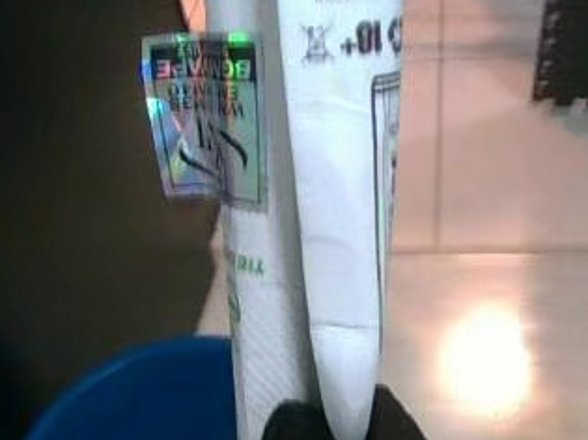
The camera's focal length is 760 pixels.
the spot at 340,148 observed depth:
8.3cm
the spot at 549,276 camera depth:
100.7cm
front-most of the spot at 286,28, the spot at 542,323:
the spot at 286,28
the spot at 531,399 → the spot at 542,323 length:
11.5cm
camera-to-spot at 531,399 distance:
87.8cm
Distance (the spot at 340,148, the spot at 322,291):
1.6cm
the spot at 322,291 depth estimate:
8.7cm
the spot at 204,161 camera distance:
11.5cm
